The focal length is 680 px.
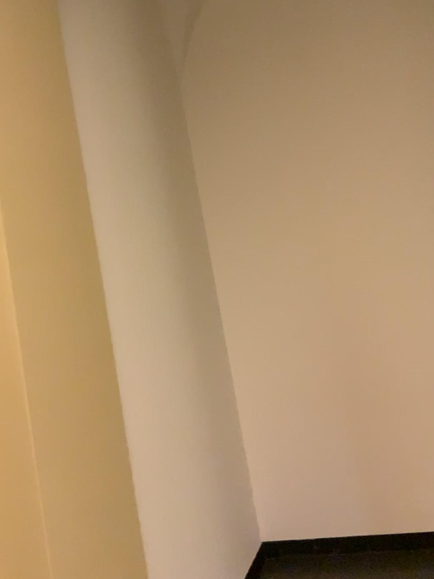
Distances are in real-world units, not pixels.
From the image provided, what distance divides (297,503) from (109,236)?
220 centimetres

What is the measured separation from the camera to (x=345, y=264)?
3.97 m

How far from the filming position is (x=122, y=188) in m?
2.89

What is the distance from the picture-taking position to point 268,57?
13.3 feet

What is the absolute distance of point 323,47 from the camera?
3.96m

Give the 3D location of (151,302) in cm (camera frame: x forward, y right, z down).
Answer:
(302, -29, 6)

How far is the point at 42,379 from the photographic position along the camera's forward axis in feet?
5.58

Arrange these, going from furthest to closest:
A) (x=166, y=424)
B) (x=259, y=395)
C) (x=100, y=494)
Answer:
(x=259, y=395) → (x=166, y=424) → (x=100, y=494)

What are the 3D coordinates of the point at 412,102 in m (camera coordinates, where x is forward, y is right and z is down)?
(3.84, 1.10, -1.06)

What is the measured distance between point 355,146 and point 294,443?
175cm

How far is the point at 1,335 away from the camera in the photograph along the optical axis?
5.32 feet

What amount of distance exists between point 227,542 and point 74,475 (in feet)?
6.35

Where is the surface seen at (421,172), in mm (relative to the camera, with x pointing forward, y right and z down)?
(3844, 1146, -657)

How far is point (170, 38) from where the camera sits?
13.1 ft

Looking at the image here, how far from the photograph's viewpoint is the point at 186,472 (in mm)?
3085

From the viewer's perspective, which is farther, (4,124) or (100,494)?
(100,494)

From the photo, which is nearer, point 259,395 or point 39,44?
point 39,44

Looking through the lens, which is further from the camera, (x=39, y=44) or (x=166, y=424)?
(x=166, y=424)

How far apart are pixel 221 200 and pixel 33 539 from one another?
2.75m

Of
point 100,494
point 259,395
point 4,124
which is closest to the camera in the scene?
point 4,124

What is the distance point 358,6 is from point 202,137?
3.87 ft

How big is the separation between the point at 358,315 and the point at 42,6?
2.54m

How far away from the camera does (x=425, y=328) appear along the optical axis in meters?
3.87
